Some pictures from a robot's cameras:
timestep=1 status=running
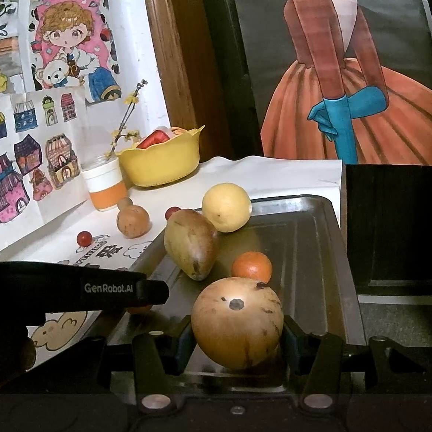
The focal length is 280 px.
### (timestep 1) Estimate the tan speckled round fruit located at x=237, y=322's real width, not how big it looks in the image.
About 4.1 cm.

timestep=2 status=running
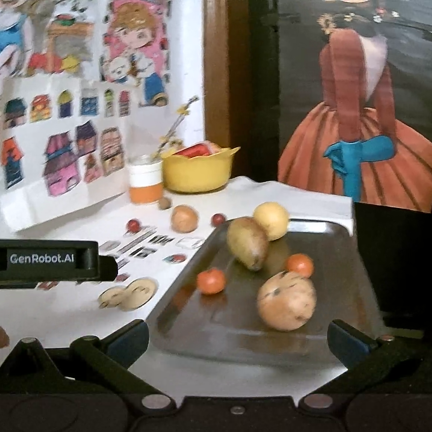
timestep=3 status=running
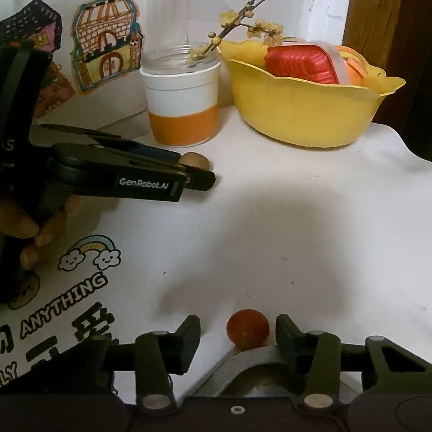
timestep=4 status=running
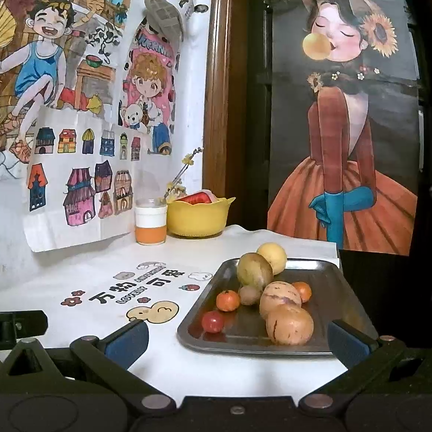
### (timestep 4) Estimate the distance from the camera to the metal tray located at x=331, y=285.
About 41.8 cm.

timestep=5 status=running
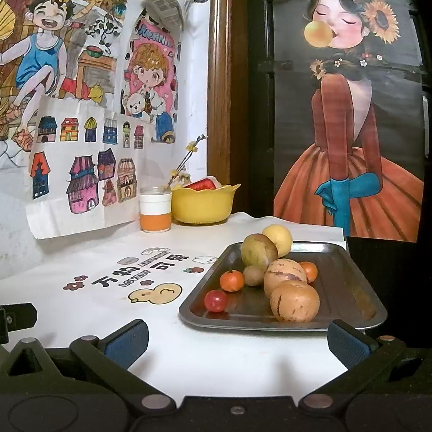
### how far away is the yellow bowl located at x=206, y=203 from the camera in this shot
About 68.8 cm.

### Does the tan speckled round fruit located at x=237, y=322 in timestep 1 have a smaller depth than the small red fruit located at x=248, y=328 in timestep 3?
Yes.

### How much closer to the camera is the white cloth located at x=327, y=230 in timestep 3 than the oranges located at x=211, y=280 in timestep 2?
5.3 cm.

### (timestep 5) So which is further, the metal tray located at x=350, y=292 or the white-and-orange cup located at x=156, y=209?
The white-and-orange cup.

